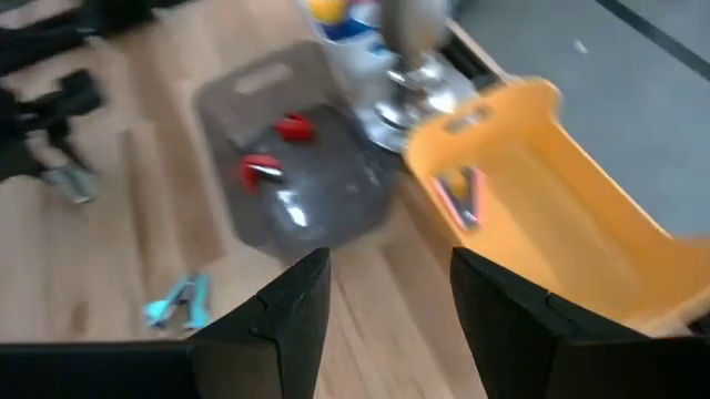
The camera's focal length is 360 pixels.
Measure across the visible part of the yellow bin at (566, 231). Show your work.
True size ≈ 20.4 cm
Edge pixels: (454, 114), (659, 330)
Size in pixels = √((659 − 454)² + (330 − 114)²) = 298 px
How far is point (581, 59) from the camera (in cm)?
147.5
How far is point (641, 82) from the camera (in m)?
1.383
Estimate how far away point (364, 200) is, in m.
0.363
